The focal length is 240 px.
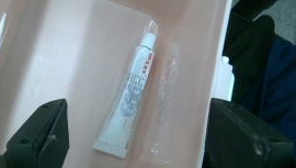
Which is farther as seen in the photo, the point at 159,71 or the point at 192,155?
the point at 159,71

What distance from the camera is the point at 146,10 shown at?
270 millimetres

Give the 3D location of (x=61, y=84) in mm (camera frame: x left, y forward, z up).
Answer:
(87, 233, 0)

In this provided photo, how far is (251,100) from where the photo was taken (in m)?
0.35

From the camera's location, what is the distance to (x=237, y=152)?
8.3cm

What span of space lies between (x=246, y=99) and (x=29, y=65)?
290mm

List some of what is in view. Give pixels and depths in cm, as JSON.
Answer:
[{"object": "white tube", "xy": [129, 97], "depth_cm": 23.7}]

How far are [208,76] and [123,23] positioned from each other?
149mm

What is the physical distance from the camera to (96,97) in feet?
0.79

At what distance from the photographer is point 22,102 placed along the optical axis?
0.712 feet

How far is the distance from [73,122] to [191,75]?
126mm

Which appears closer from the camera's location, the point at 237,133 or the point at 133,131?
the point at 237,133

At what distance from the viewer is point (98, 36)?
0.25 m

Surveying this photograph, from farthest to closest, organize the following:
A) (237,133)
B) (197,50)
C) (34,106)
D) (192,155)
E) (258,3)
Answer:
(258,3) → (34,106) → (197,50) → (192,155) → (237,133)

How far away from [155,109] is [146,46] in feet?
0.23

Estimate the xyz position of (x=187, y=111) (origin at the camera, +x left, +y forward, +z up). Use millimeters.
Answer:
(-25, 164, -19)

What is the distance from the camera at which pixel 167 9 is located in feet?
0.84

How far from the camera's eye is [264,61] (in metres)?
0.37
